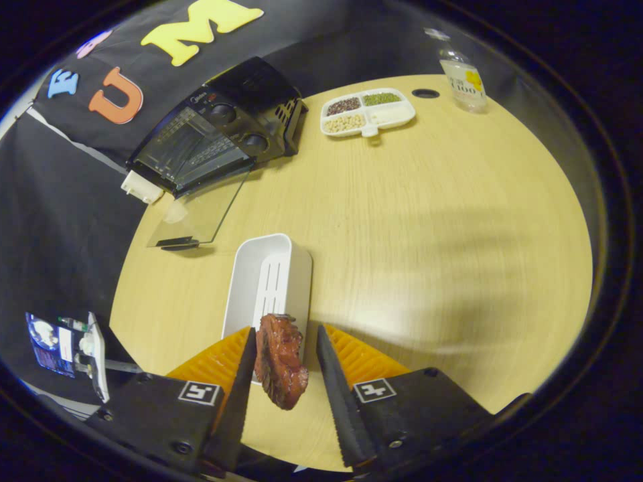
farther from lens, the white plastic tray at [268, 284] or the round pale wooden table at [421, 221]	The white plastic tray.
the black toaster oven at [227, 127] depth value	23.6 cm.
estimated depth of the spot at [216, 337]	22.2 cm.
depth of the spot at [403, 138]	25.1 cm.
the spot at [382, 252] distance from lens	18.9 cm.
